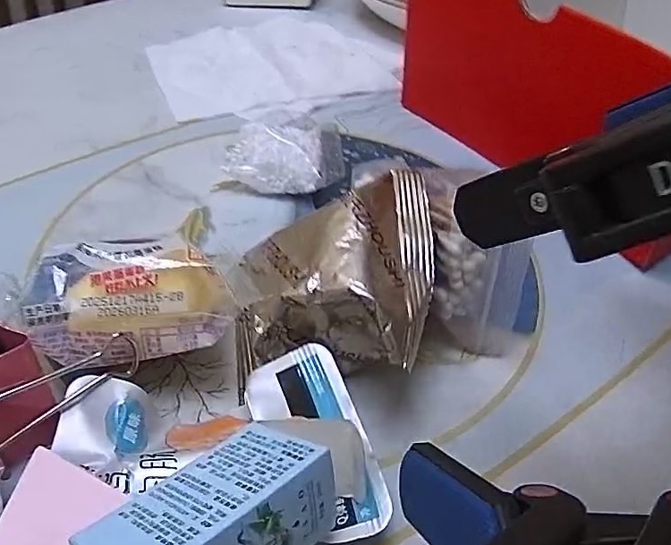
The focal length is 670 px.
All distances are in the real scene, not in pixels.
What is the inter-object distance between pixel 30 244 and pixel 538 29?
0.947 ft

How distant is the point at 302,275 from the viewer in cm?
23.4

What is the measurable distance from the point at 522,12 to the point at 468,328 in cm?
18.0

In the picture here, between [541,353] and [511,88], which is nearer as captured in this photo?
[541,353]

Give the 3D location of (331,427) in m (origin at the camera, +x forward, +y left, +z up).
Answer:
(0.204, 0.000, -0.048)

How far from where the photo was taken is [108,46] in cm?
51.9

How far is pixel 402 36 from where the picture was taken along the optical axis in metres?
0.553

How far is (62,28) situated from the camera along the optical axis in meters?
0.561

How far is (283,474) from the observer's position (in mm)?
171

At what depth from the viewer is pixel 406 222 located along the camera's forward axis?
25.4cm

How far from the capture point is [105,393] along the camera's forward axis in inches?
8.81

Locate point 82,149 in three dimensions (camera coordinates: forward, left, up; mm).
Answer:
(389, 154, 77)

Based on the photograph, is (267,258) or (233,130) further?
(233,130)

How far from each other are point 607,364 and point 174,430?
185mm

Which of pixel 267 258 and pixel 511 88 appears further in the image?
pixel 511 88

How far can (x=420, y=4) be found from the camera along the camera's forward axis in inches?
15.51

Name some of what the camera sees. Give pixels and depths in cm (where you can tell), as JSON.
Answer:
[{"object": "clear-wrapped yellow bun", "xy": [138, 303]}, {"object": "dark red binder clip", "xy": [1, 378], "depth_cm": 19.6}, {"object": "pink square card", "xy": [52, 523], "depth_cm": 18.1}, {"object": "crinkled gold foil packet", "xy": [351, 268], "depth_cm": 22.9}, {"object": "pale blue rectangular carton", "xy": [203, 523], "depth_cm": 15.2}]

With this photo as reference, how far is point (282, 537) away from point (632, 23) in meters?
0.564
